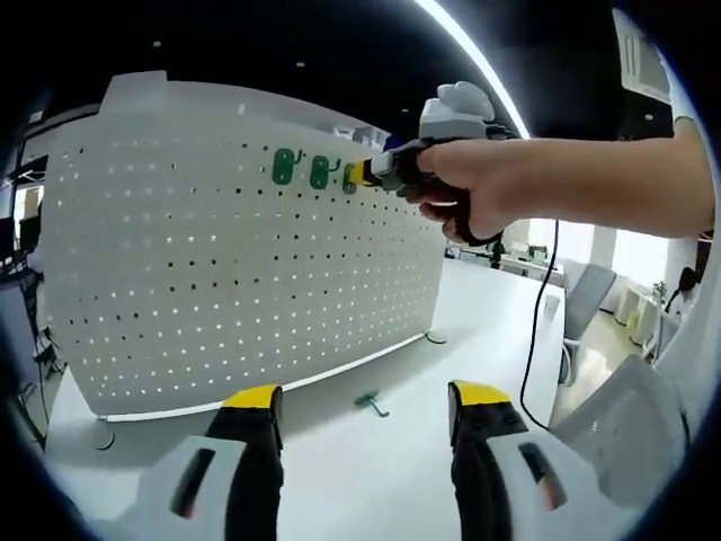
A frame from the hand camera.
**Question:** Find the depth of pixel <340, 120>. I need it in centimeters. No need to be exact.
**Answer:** Depth: 281 centimeters.

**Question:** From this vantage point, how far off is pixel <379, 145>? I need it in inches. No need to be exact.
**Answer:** The depth is 111 inches.

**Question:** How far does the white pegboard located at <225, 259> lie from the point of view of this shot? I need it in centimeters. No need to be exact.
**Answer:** Roughly 23 centimeters from the viewpoint.

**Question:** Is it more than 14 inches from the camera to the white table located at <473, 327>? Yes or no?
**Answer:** Yes.

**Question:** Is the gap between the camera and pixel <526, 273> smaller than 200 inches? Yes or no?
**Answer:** Yes.

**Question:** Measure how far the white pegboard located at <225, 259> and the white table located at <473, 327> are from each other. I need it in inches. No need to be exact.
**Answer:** I get 25 inches.

